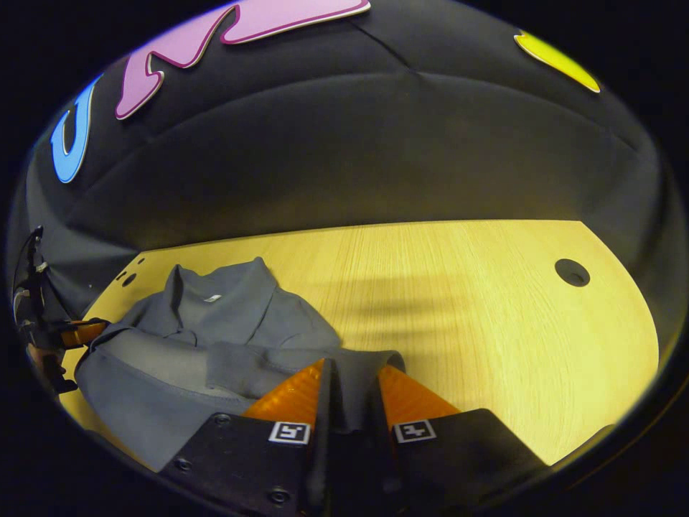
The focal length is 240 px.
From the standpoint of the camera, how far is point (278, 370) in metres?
0.16

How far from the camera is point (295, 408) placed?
0.252 ft

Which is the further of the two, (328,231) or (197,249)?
(197,249)

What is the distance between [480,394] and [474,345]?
1.92 inches

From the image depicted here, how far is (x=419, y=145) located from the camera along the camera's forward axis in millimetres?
223

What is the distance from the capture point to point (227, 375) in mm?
159

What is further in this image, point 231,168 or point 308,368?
point 231,168

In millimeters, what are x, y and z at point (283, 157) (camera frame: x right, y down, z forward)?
(-74, -139, 249)

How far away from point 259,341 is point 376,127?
0.922ft

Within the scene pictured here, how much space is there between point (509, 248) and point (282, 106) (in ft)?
1.05

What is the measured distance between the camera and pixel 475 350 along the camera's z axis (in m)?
0.15

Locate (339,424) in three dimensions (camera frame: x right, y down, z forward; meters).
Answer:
(-0.002, 0.080, 0.075)

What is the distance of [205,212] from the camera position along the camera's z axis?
0.34 m

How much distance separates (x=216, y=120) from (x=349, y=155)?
0.557 feet

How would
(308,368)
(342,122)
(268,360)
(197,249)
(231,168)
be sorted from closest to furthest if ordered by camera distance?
1. (308,368)
2. (268,360)
3. (342,122)
4. (231,168)
5. (197,249)

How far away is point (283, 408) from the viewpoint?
76 millimetres

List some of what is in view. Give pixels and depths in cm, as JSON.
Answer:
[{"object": "bare wooden table", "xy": [492, 323], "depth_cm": 16.3}]

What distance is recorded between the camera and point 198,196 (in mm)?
301
